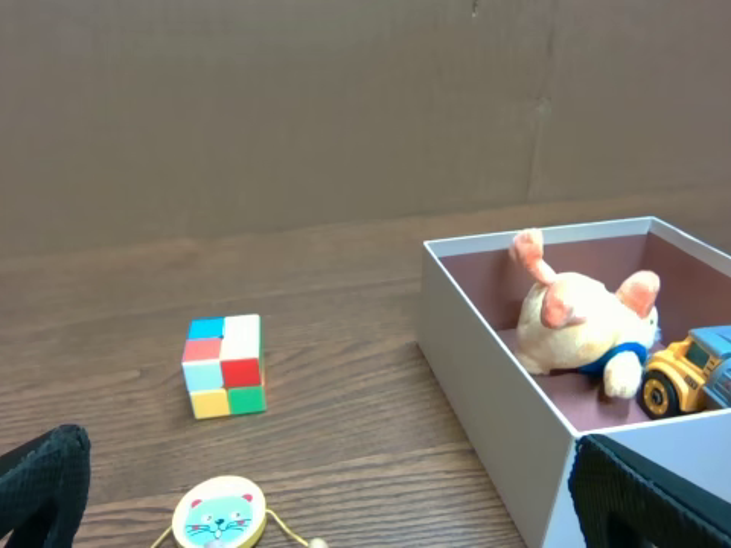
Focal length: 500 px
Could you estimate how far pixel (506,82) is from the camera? 59 centimeters
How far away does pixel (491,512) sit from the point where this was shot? 28 centimeters
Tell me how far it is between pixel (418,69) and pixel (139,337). 41 centimeters
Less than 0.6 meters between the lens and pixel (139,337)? yes
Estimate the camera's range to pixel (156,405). 34 centimeters
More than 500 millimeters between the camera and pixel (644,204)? yes
